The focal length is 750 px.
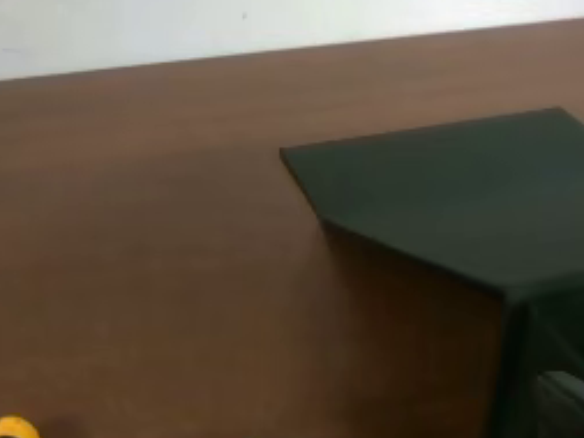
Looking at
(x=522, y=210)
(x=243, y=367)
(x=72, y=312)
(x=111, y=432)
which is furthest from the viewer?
(x=522, y=210)

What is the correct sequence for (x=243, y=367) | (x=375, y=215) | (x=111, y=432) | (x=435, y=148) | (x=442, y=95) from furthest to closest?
(x=442, y=95)
(x=435, y=148)
(x=375, y=215)
(x=243, y=367)
(x=111, y=432)

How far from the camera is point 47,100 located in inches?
21.54

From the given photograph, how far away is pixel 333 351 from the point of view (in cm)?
34.9

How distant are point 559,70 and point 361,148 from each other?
0.666 ft

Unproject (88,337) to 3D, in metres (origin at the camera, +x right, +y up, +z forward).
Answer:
(-0.095, -0.056, 0.346)

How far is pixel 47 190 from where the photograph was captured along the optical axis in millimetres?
445

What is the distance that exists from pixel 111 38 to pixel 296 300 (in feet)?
1.03

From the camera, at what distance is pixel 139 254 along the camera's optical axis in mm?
398

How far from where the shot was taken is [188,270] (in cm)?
38.9

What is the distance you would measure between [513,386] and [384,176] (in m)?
0.21

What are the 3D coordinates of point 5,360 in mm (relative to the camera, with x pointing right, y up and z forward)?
(-130, -65, 330)

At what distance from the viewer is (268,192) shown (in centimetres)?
45.1

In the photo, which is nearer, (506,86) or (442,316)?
(442,316)

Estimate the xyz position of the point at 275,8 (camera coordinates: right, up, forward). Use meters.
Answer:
(-0.014, 0.174, 0.611)

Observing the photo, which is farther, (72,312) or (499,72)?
(499,72)

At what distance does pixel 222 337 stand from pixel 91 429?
0.247ft

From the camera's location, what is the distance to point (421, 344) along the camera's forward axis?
0.35 m

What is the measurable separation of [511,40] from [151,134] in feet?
1.07

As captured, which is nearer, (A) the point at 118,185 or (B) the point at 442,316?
(B) the point at 442,316

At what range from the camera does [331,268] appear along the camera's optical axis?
15.61 inches

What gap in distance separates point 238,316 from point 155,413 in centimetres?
6.8

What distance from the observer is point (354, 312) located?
36.9cm
